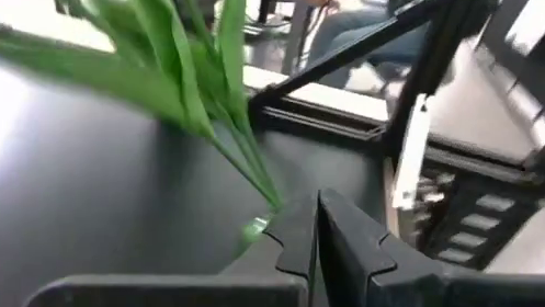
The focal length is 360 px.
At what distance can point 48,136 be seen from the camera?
0.448m

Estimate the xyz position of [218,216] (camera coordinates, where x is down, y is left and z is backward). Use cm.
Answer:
(6.8, 5.7, -38.8)

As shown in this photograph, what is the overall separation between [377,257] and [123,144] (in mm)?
447

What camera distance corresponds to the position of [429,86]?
0.454 m

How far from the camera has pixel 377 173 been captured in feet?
1.592

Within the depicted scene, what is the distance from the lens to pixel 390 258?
2.51 inches

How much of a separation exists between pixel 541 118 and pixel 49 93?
3150 millimetres

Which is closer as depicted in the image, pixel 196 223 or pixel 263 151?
pixel 196 223

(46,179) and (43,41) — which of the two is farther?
(43,41)

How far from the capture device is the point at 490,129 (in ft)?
8.360

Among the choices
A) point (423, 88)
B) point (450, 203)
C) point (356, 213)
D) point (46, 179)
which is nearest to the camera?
point (356, 213)

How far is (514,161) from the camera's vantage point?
0.541m

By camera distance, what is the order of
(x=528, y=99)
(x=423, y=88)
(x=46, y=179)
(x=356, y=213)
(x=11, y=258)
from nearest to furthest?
1. (x=356, y=213)
2. (x=11, y=258)
3. (x=46, y=179)
4. (x=423, y=88)
5. (x=528, y=99)

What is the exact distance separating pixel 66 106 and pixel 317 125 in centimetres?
36.0

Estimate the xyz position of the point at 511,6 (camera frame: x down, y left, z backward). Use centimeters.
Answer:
(-137.7, -223.3, -316.1)

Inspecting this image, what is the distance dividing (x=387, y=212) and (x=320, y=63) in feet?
0.683

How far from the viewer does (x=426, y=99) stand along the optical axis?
461 mm

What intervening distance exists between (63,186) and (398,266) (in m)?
0.409

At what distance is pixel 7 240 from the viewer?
328 mm

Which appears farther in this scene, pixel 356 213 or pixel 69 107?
pixel 69 107

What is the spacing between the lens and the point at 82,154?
1.418 feet

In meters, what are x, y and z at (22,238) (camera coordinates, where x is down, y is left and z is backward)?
(0.077, 0.228, -0.333)

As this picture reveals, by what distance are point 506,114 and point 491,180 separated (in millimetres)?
2800
